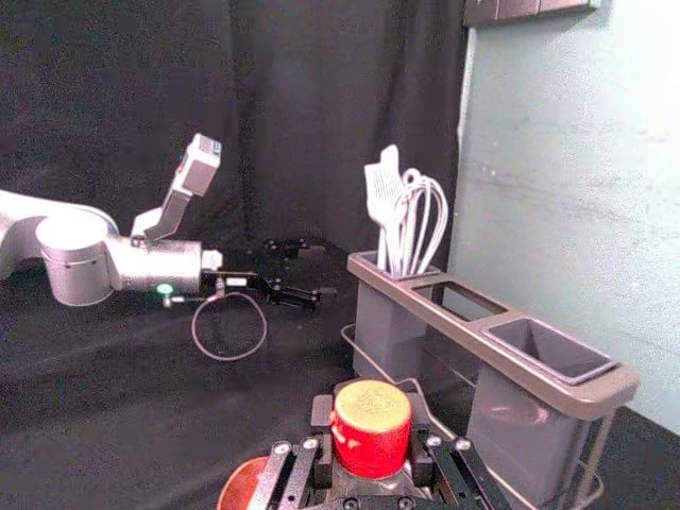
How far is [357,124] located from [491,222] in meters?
0.37

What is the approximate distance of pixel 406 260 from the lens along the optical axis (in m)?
0.37

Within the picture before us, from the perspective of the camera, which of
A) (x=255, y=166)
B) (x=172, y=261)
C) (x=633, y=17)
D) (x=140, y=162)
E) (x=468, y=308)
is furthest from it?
(x=468, y=308)

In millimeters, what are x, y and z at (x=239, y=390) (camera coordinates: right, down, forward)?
(-107, 145, 450)

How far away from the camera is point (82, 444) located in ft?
1.21

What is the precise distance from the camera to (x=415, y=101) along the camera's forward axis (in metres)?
0.92

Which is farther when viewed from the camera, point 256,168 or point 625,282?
point 256,168

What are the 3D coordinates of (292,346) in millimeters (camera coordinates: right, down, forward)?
(-59, 116, 533)

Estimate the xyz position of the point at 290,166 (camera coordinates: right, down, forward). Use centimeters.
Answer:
(-10.7, -19.7, 91.7)

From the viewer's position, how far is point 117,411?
0.41 m

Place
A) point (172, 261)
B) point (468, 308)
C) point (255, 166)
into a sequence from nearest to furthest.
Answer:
point (172, 261) < point (255, 166) < point (468, 308)

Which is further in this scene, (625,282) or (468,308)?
(468,308)

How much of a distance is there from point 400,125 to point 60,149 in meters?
0.67

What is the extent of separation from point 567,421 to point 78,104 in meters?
0.82

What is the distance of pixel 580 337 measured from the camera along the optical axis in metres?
0.79

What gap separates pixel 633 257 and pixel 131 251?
0.76 metres

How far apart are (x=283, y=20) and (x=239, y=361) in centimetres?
65.2

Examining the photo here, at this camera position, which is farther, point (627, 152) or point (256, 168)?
point (256, 168)

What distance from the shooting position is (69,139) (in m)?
0.72

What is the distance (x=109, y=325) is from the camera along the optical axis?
558 millimetres

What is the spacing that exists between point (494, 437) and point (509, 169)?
0.72 meters

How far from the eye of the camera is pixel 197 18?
0.72 m

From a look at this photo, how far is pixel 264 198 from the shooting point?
0.92 m
